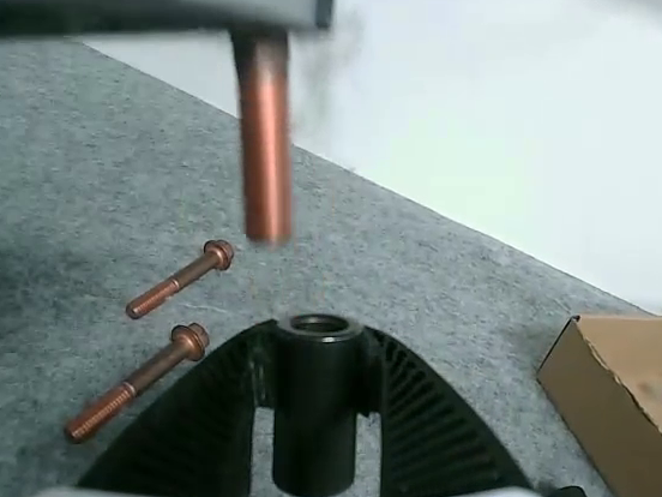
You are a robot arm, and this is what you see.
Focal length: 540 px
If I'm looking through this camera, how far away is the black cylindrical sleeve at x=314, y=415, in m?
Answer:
0.115 m
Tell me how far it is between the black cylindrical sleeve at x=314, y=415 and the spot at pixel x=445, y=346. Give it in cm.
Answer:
23.5 cm
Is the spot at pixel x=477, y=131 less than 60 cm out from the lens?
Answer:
yes
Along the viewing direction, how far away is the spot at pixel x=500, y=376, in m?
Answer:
0.327 m
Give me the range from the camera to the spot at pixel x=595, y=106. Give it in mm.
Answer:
393 mm
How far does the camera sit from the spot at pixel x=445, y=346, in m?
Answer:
0.336 m
